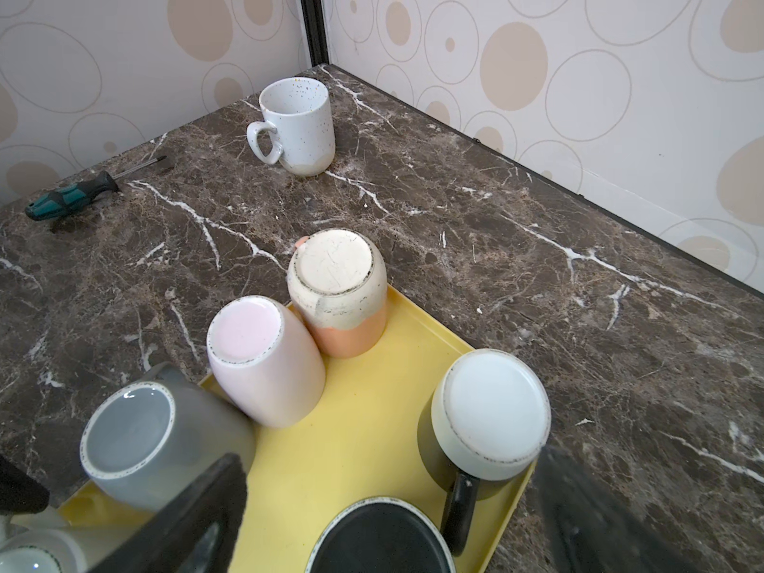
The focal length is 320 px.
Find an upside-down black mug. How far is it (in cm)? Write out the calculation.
Position in the image: (381, 538)
Edges: (321, 535), (440, 535)
Size in the image = 440 − 321 = 119 px
Actual size ≈ 6.4 cm
Distance from the camera = focal length × actual size ÷ size in the image = 320 × 6.4 ÷ 119 = 17.2 cm
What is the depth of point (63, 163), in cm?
50.9
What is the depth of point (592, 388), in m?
0.314
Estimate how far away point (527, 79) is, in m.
0.463
